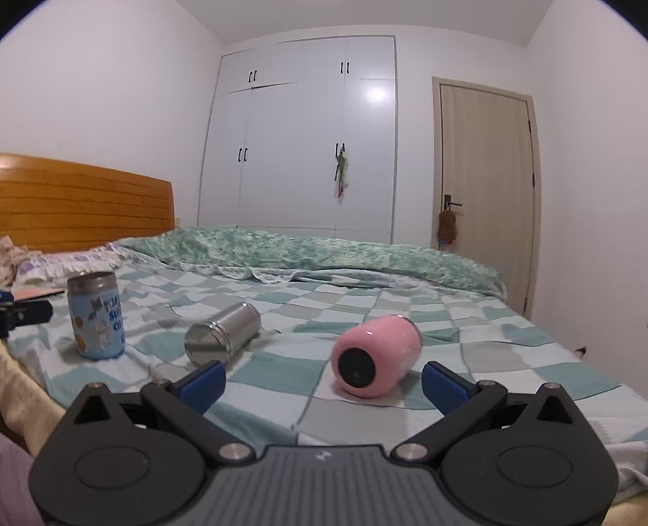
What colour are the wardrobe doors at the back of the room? White
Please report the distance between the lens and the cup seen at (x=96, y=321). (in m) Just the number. 0.31
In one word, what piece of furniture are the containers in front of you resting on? Bed
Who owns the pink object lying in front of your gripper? I can't tell from the photo who owns it.
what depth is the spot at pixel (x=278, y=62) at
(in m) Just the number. 2.21
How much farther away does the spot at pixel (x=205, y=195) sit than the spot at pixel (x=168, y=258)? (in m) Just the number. 1.26
